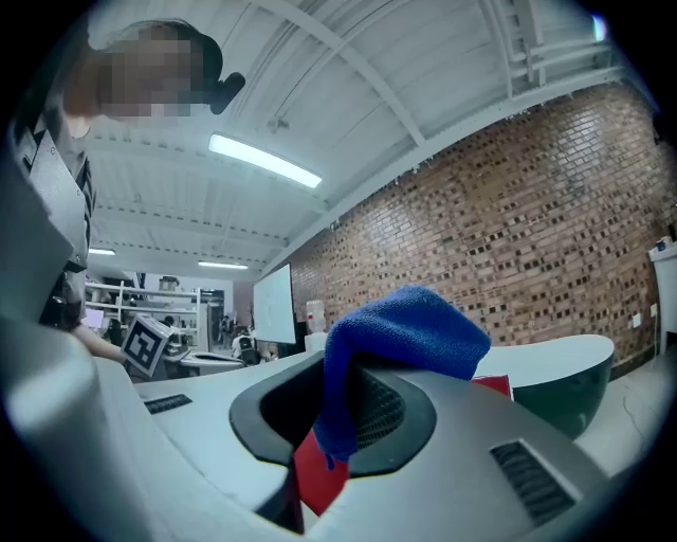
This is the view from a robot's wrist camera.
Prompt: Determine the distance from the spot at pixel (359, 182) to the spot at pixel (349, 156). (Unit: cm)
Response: 59.7

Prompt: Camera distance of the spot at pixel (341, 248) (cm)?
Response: 263.7

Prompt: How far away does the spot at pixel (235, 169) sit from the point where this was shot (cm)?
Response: 196.4

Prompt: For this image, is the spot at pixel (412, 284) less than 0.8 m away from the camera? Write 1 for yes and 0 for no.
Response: 0

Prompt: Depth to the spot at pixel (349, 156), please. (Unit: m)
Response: 2.112

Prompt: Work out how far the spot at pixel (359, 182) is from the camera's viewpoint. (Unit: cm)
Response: 265.0

